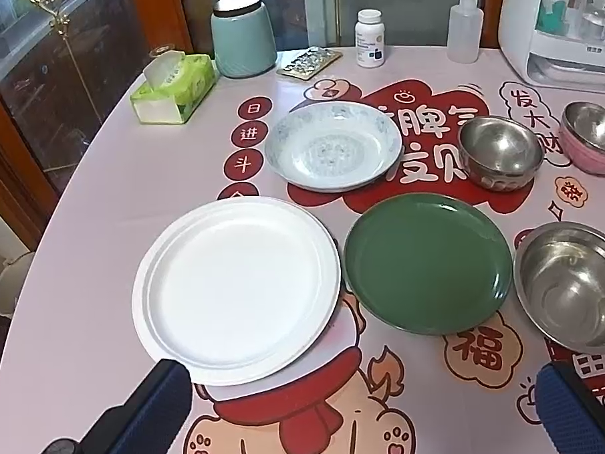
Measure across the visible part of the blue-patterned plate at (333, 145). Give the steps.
Actual size: about 18.0 cm
Edge pixels: (265, 147), (402, 147)
Size in the image = 402 - 265 = 137 px
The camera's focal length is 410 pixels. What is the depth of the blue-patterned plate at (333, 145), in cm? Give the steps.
Distance from the camera = focal length * actual size / size in the image = 410 * 18.0 / 137 = 53.9 cm
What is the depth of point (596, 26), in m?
0.559
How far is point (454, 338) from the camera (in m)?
0.387
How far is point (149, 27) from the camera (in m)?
0.659
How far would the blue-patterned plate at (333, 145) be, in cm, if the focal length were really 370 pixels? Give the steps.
Distance from the camera = focal length * actual size / size in the image = 370 * 18.0 / 137 = 48.6 cm
